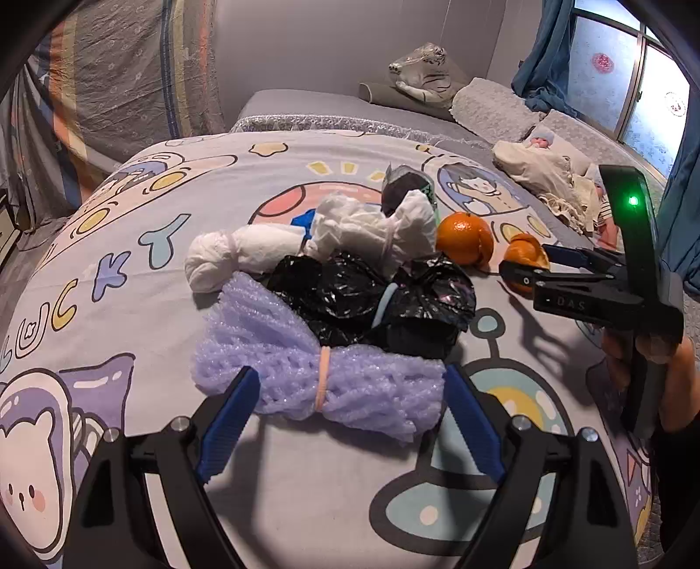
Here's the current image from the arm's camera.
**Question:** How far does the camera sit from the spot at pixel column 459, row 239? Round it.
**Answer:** approximately 21 cm

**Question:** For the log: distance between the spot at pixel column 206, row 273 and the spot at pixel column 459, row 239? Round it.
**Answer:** approximately 19 cm

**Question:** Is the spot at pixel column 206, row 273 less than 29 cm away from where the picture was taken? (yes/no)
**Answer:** yes

